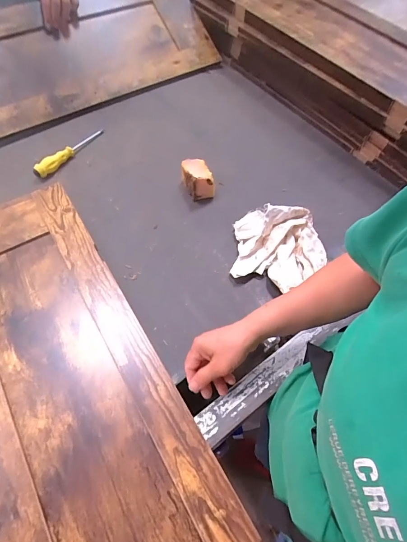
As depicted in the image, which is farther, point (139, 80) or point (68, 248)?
point (139, 80)

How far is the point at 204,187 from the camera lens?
0.665 metres

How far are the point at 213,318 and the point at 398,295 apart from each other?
0.340 metres

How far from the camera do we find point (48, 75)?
0.800 m

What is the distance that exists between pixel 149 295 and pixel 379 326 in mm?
394

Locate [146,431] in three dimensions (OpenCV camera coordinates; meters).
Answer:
(-0.079, 0.223, 0.457)

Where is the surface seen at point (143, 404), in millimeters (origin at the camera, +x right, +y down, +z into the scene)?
(-87, 192, 473)

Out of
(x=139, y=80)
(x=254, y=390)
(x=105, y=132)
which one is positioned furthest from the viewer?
(x=139, y=80)

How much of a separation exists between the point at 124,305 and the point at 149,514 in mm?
290

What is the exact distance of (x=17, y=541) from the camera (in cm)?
39.2

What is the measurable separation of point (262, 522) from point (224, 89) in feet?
4.303

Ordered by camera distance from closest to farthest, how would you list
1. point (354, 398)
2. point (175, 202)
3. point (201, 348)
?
point (354, 398), point (201, 348), point (175, 202)

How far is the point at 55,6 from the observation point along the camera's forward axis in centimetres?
78.7

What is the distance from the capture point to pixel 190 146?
826 millimetres

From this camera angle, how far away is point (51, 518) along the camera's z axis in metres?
0.408

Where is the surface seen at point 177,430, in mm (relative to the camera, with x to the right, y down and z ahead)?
(-37, 222, 456)

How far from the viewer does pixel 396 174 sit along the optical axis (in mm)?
726

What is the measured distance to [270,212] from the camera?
59.4 centimetres

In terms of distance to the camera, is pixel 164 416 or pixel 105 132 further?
pixel 105 132

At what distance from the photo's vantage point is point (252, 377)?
516mm

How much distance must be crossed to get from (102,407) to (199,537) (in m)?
0.204

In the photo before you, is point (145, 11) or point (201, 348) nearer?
point (201, 348)

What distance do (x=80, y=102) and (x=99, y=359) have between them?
0.622 metres
